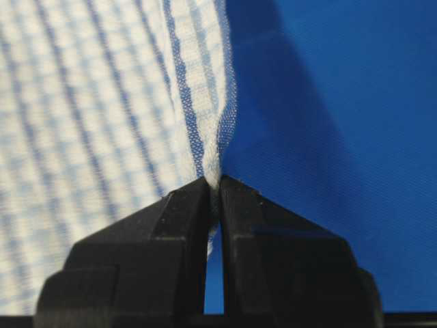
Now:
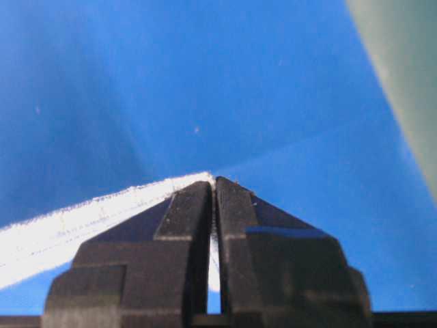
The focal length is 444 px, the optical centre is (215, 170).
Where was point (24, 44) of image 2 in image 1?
out of view
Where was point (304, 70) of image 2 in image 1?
out of view
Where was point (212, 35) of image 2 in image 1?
out of view
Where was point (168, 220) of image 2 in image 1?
on the gripper
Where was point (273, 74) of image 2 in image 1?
out of view
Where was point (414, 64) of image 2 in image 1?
out of view
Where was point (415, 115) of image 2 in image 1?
out of view
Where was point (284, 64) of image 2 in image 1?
out of view
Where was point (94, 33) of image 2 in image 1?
out of view
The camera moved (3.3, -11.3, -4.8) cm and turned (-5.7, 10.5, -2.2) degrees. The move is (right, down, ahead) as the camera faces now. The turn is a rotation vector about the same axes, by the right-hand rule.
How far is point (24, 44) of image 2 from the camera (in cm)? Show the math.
Same point in image 1: out of view, so can't triangulate
Estimated depth ≈ 28.6 cm
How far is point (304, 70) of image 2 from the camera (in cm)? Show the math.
Same point in image 1: out of view, so can't triangulate
Estimated depth ≈ 31.5 cm
